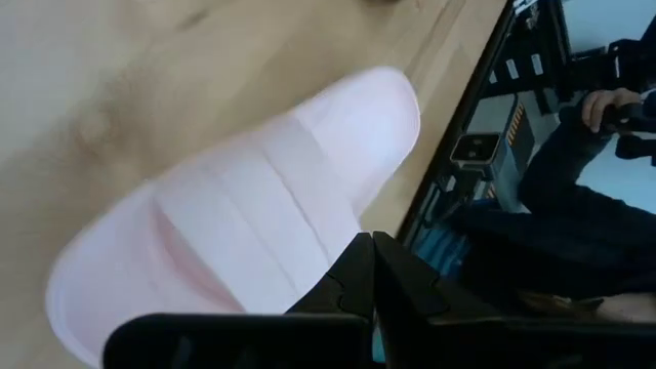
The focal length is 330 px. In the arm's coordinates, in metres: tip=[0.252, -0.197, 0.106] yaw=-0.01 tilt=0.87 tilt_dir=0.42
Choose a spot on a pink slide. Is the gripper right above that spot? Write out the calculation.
Pink slide: at (221, 240)
Spot straight below the gripper: (268, 230)
Error right in the picture ≈ -0.019 m
Error up in the picture ≈ -0.002 m
Picture right, in the arm's axes = (cos(yaw), sin(yaw)) = (cos(-0.01), sin(-0.01)) = (1.000, -0.010)
Picture up, in the arm's axes = (-sin(yaw), cos(yaw)) = (0.010, 1.000)
Move = error right × picture right + error up × picture up = -0.019 × (1.000, -0.010) + (-0.002) × (0.010, 1.000) = (-0.019, -0.002) m
Goal = tip + move = (0.252, -0.197) + (-0.019, -0.002) = (0.233, -0.199) m
Length of the move = √((-0.019)² + (-0.002)²) = 0.019 m
Lined up (within 0.02 m)? 0.019 < 0.02, so yes
